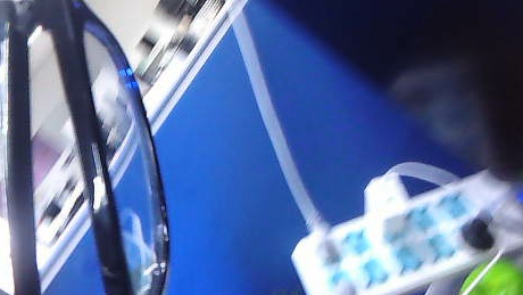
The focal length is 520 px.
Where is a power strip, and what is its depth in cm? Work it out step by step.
Position in the image: (390, 252)
Edges: (302, 285), (521, 206)
Span in the image = sqrt((521 - 302)^2 + (285 - 206)^2) = 233 px
True span: about 27.3 cm
Depth = focal length * true span / span in the image = 520 * 27.3 / 233 = 60.9 cm
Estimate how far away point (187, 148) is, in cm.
65.1
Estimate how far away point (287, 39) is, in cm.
68.1
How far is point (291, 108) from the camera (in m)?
0.681
